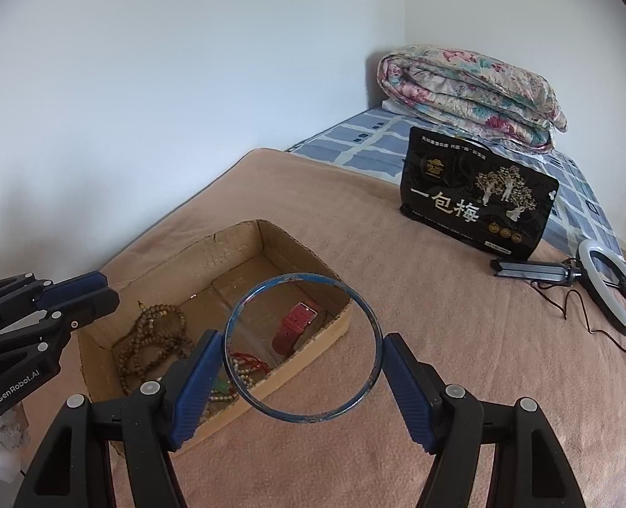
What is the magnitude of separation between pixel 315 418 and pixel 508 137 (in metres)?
1.098

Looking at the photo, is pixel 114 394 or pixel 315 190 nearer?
pixel 114 394

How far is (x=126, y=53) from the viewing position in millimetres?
259

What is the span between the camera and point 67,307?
0.379 ft

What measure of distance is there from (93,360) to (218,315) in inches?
6.18

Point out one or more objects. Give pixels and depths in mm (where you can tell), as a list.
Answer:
- blue bangle (252,400)
- ring light (612,290)
- pink-strapped watch (295,326): 226 mm
- shallow cardboard box (234,236): 328 mm
- black snack bag (477,205): 346 mm

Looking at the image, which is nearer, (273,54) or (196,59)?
(196,59)

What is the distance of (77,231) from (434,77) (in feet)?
3.645

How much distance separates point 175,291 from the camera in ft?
0.980

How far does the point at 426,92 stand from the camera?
0.828 meters

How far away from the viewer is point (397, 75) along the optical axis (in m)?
0.841

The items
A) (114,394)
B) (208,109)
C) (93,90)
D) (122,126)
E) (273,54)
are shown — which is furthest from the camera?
(273,54)

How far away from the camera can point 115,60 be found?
251 mm

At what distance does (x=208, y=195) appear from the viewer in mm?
485

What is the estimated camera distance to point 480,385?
232 millimetres

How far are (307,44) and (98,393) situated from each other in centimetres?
81.2

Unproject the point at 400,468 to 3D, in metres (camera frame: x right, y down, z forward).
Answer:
(0.080, 0.188, 0.181)

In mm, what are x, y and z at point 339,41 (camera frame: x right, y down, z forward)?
(91, -664, 673)
